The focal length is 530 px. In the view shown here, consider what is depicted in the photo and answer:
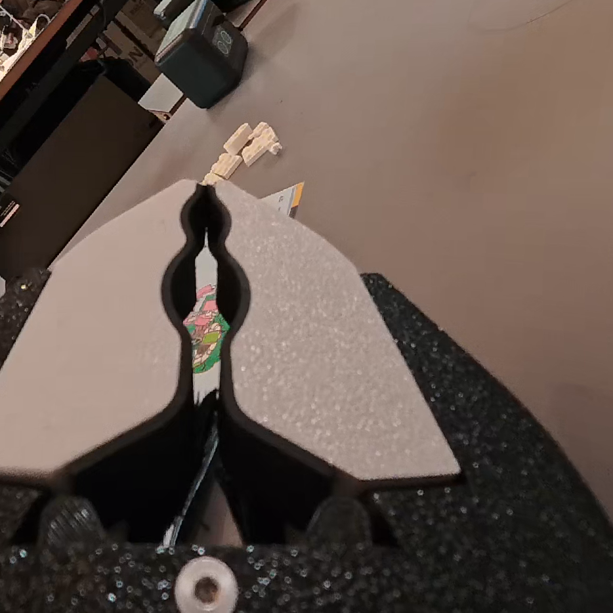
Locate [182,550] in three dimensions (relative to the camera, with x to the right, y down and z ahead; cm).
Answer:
(-1.3, 2.4, 5.5)

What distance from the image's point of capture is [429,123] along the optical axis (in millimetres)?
222

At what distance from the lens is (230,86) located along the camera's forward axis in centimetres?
39.7

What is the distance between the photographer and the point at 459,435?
3.02 inches

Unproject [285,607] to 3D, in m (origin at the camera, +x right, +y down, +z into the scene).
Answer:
(-0.003, 0.027, 0.054)

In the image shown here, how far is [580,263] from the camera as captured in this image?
15.3 centimetres

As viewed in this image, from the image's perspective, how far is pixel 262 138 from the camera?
30.6 centimetres

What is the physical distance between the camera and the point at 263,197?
0.907ft

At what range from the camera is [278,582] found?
2.17 inches

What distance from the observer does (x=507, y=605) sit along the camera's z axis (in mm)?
62

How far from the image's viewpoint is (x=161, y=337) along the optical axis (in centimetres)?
8.1
